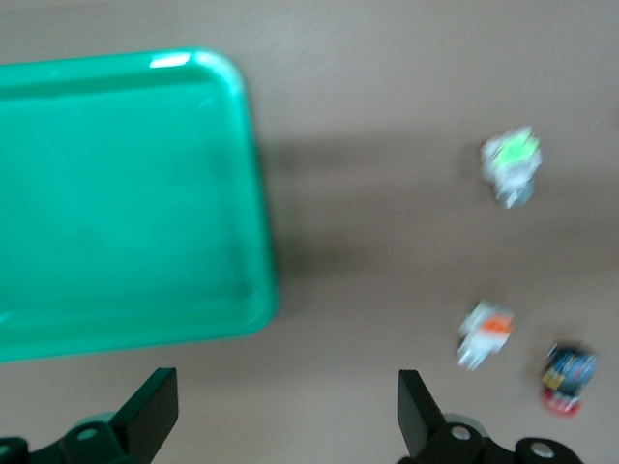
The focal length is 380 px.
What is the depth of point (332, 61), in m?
0.320
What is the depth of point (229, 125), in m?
0.320
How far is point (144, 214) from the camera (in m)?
0.357
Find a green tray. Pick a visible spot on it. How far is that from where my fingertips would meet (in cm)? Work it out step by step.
Where the fingertips would meet: pixel (289, 377), depth ≈ 16.4 cm
Green tray: pixel (133, 234), depth ≈ 36.4 cm
Forward = object depth - fingertip depth = 36.4 - 16.4 = 20.0 cm
Right of the fingertips ≈ -16.4 cm
Down from the fingertips ≈ -6.4 cm
Distance = √(forward² + right² + down²) = √(20.0² + (-16.4)² + (-6.4)²) = 26.6 cm
